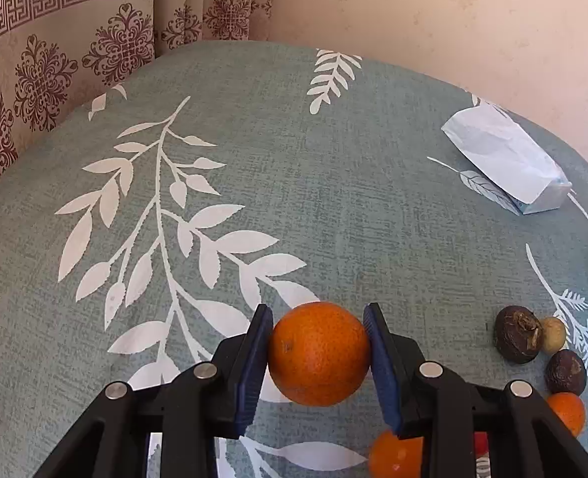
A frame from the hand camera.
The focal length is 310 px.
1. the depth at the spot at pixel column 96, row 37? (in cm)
~30.0 cm
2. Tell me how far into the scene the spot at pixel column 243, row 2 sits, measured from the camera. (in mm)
~529 mm
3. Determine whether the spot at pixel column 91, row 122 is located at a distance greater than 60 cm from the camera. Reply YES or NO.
NO
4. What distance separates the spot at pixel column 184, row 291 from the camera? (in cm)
~16.7 cm
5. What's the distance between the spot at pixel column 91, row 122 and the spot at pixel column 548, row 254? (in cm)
~47.1 cm
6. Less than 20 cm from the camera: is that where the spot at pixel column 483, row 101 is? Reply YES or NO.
NO
